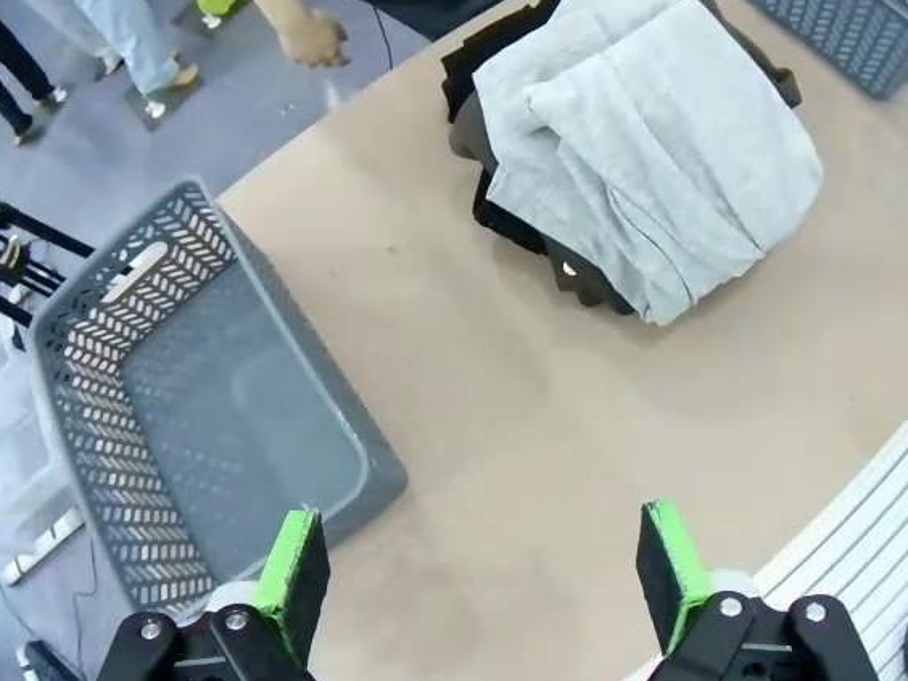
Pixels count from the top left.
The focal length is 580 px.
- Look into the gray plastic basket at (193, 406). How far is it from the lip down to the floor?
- 5in
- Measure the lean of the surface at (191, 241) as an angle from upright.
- 4 deg
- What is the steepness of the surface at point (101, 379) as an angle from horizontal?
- 89 deg
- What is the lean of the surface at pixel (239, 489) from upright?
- 90 deg
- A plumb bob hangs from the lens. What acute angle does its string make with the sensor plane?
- 70 deg
